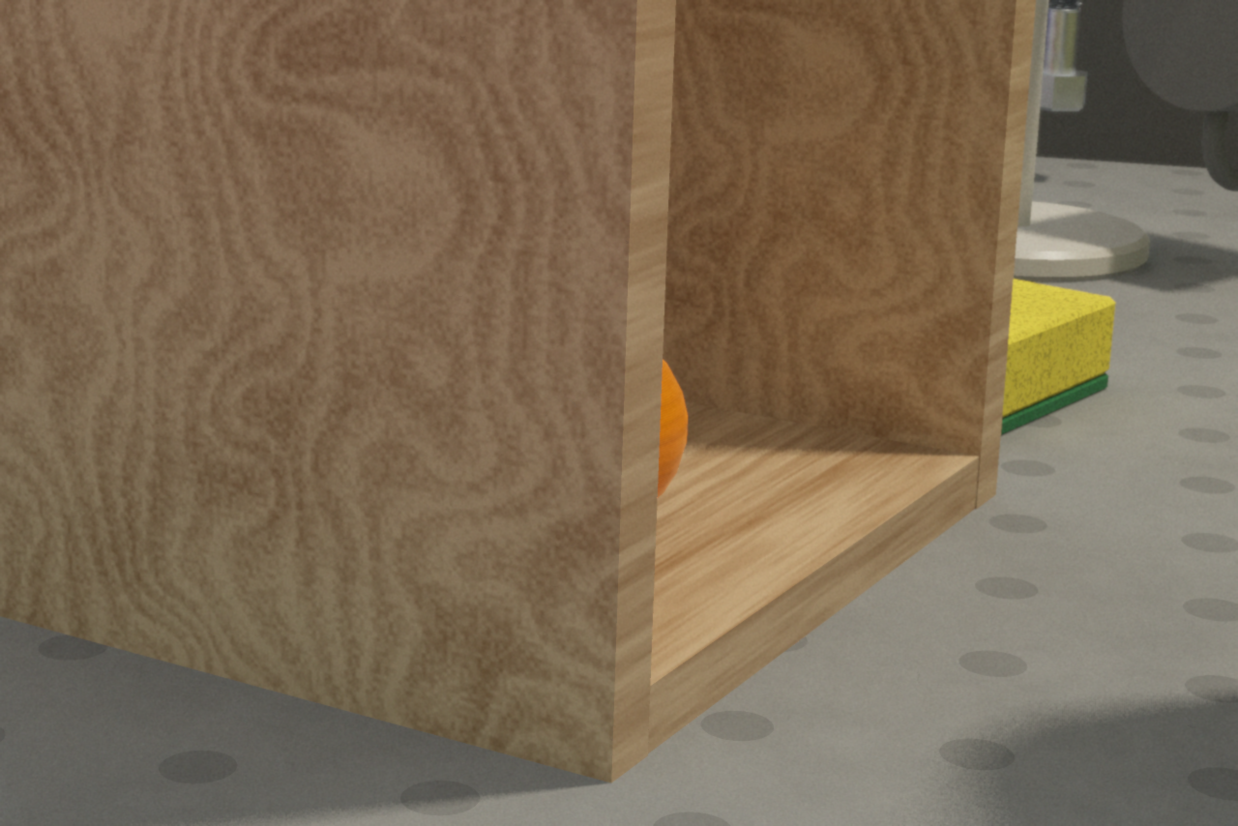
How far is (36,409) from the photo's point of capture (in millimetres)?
613

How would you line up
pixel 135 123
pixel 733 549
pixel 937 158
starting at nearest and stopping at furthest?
pixel 135 123
pixel 733 549
pixel 937 158

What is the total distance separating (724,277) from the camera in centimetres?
77.6

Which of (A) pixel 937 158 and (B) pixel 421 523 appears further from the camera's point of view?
(A) pixel 937 158

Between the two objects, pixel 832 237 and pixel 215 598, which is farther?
pixel 832 237

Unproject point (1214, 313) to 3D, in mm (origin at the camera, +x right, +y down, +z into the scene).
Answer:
(258, -43, 1015)

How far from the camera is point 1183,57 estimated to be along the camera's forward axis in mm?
1031

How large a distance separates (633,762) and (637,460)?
0.08 m

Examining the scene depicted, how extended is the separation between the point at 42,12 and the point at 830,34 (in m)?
0.26

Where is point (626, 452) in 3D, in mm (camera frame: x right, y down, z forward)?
(2, 9, 528)

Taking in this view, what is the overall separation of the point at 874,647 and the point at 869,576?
0.150 feet

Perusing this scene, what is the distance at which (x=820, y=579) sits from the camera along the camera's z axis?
645 millimetres

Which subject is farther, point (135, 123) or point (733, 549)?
point (733, 549)

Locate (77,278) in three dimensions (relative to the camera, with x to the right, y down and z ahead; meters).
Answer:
(-0.138, -0.034, 0.595)

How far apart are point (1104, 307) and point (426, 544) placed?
1.298 ft

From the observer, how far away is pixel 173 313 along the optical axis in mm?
582

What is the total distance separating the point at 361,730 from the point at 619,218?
0.15m

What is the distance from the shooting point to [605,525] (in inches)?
21.01

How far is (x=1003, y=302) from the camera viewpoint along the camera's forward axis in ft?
2.43

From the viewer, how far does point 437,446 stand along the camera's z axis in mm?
552

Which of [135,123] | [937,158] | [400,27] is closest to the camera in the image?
[400,27]

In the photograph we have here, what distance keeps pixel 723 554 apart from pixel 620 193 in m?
0.17

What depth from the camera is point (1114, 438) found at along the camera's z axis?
2.726 ft
